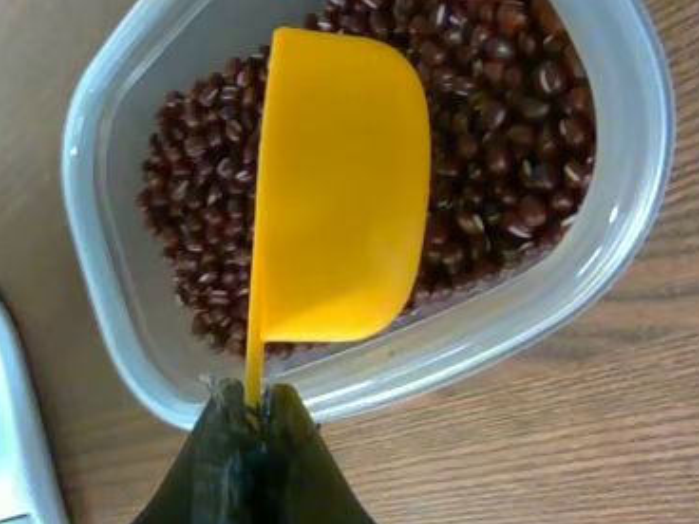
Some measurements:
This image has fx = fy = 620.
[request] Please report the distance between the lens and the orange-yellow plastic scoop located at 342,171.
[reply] 101 millimetres
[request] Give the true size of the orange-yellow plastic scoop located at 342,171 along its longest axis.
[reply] 55 millimetres
